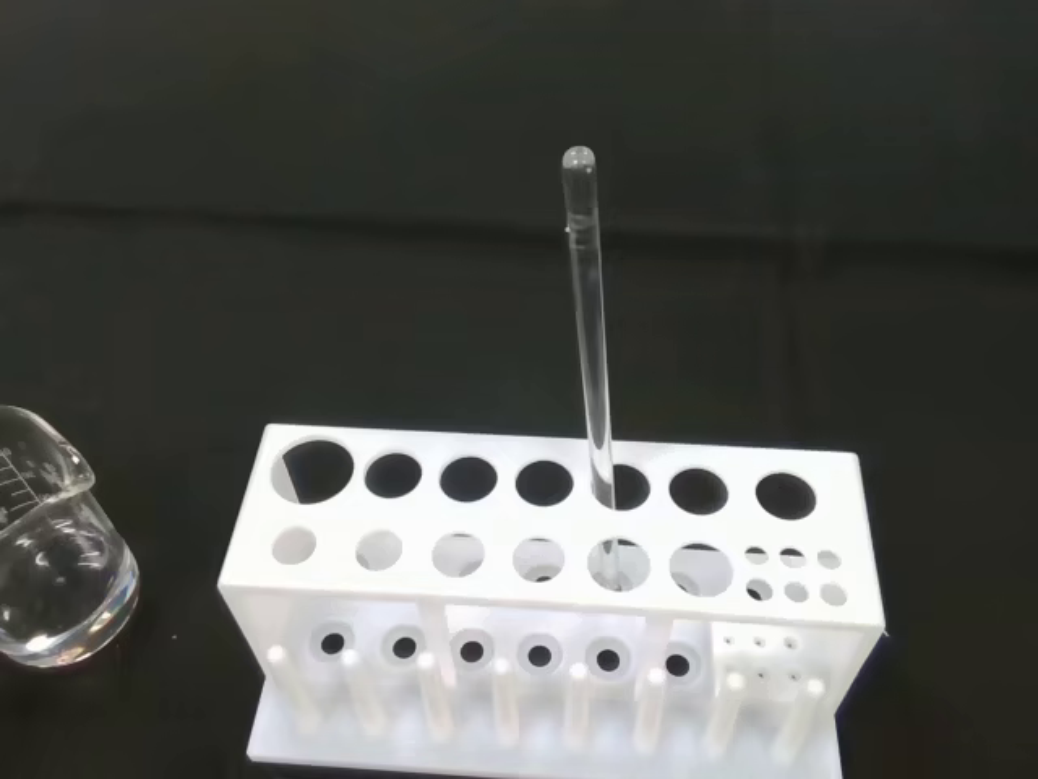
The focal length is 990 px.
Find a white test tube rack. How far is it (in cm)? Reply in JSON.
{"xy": [430, 632], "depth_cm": 36.3}
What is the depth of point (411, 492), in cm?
36.6
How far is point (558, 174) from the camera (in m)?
0.61
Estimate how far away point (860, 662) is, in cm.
35.4
